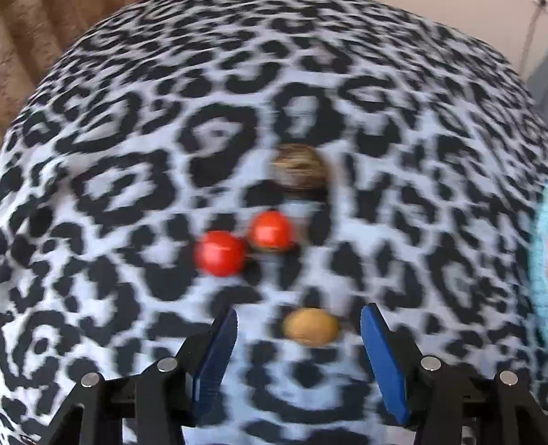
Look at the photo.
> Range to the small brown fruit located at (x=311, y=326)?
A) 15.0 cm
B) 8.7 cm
A)
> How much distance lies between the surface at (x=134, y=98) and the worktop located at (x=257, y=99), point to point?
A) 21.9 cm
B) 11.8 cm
B)
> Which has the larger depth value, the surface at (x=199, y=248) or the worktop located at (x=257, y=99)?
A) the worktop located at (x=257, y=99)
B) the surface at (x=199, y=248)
A)
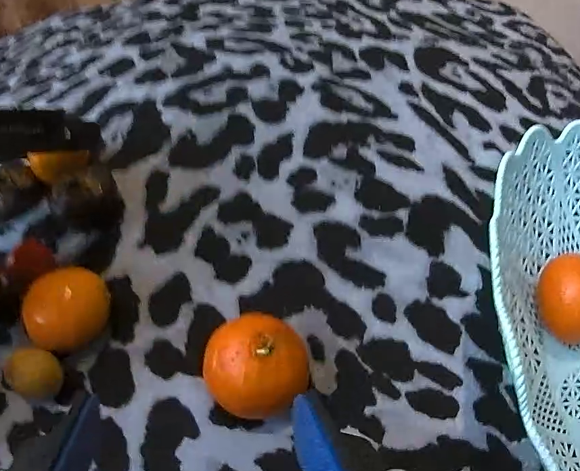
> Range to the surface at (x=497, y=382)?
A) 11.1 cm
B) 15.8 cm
B)
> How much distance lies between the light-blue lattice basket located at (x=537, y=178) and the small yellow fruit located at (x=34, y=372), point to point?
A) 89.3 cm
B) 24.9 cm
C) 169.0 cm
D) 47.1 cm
B)
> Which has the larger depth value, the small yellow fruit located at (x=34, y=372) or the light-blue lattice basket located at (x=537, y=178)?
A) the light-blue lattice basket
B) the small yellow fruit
A)
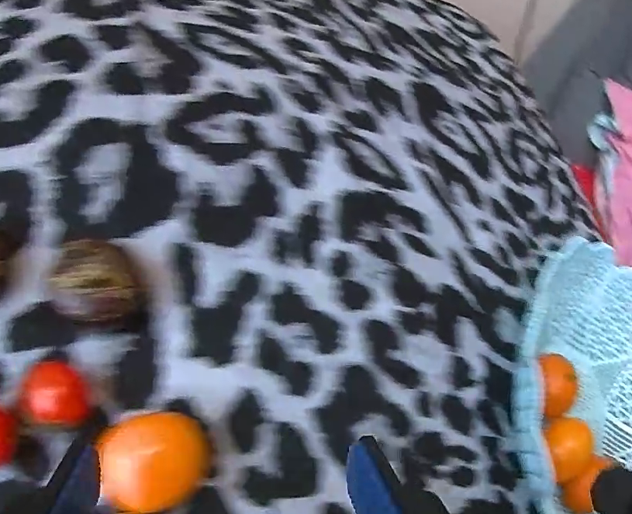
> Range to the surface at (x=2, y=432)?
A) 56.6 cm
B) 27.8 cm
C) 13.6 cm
C)
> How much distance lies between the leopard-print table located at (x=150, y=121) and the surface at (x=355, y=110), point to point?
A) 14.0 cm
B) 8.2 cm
A)
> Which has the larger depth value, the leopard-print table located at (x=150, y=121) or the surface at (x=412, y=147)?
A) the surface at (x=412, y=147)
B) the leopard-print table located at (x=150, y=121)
A)
